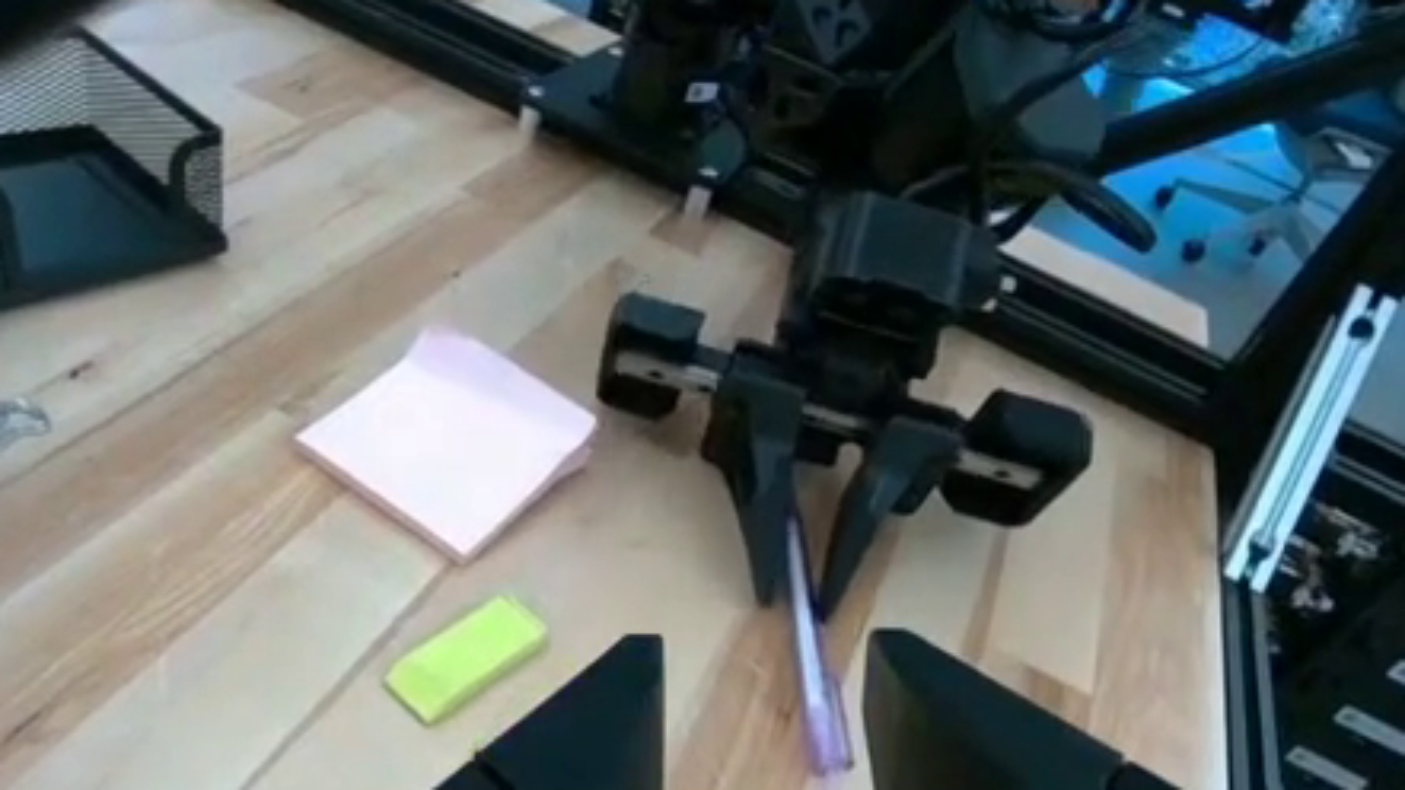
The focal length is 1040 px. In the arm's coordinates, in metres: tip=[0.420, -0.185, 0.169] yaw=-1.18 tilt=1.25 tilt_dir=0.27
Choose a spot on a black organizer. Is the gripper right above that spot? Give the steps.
Black organizer: pixel (39, 192)
Spot straight below the gripper: below the image
Gap right in the image ~ -0.224 m
Gap up in the image ~ 0.323 m
Image right, in the arm's axes = (cos(yaw), sin(yaw)) = (cos(-1.18), sin(-1.18)) = (0.381, -0.925)
Image up, in the arm's axes = (-sin(yaw), cos(yaw)) = (0.925, 0.381)
Move = gap right * image right + gap up * image up = -0.224 * (0.381, -0.925) + 0.323 * (0.925, 0.381) = (0.213, 0.330) m
Target = tip + move = (0.420, -0.185) + (0.213, 0.330) = (0.633, 0.145) m
Length of the move = sqrt(0.213**2 + 0.330**2) = 0.393 m
Lined up (within 0.02 m)? 0.393 >= 0.02, so no
